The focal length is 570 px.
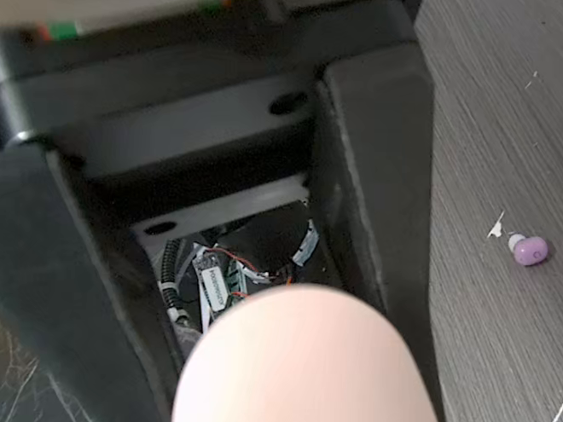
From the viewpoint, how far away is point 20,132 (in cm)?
10.3

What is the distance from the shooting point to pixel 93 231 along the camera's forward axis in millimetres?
107

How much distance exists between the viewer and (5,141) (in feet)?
0.342

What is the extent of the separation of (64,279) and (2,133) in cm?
2.2

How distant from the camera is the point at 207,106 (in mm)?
109

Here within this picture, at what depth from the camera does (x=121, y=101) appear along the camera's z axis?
10.5 centimetres

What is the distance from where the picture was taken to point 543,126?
15.32 inches

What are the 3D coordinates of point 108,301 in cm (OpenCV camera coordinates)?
(-2.6, 1.4, 10.5)

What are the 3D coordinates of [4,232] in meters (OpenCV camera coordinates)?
(-0.039, 0.004, 0.102)

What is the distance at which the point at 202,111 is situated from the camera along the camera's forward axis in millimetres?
110

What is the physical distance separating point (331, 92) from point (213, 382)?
50mm

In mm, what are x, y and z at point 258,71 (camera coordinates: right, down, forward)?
(-2, -22, 107)

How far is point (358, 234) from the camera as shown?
113 mm

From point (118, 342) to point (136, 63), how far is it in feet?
0.141

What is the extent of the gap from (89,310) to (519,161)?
347 mm

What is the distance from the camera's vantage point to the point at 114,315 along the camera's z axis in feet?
0.344
